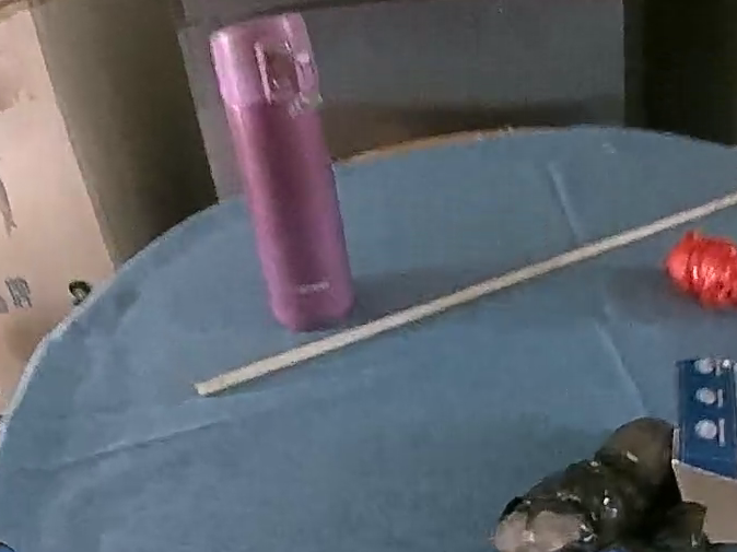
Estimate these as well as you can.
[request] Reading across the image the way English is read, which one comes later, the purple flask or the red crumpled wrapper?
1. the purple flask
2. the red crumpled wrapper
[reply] 2
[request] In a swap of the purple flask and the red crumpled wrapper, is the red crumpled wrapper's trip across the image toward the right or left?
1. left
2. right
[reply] 1
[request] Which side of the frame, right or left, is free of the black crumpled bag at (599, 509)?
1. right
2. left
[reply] 2
